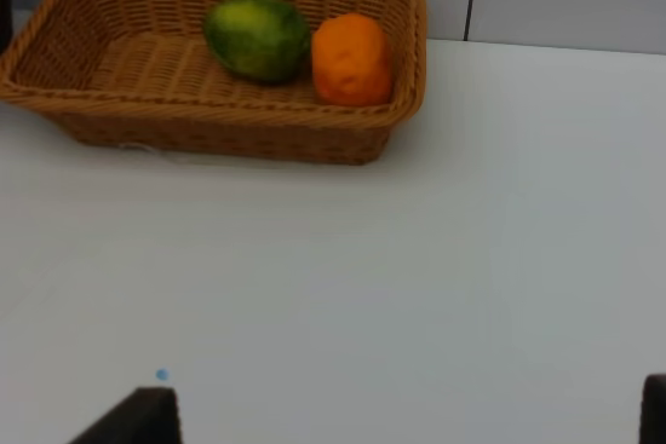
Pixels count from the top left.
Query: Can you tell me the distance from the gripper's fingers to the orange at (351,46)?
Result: 0.435 m
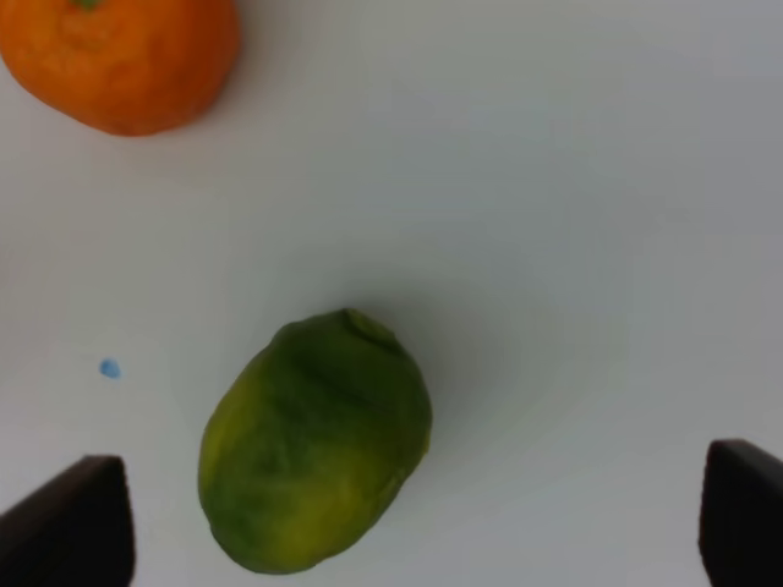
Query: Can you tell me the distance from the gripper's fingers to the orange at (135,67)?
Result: 0.162 m
